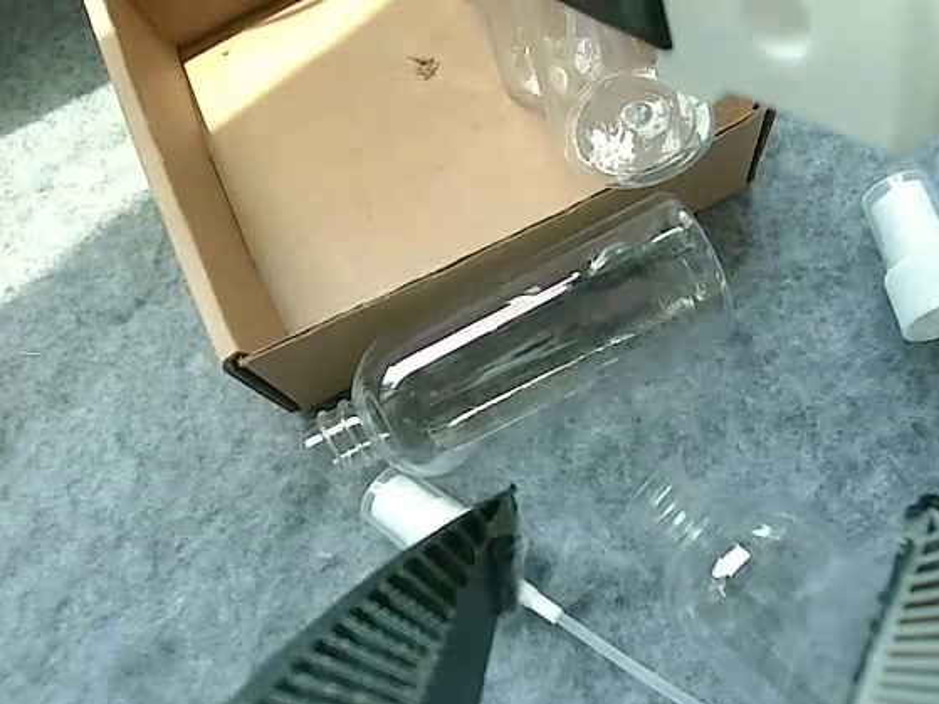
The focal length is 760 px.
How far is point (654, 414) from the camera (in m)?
0.206
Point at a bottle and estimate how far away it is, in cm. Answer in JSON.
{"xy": [439, 390], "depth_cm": 18.7}
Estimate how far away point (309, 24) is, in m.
0.262
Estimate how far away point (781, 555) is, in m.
0.191
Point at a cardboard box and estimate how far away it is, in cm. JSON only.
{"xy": [345, 192], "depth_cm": 24.0}
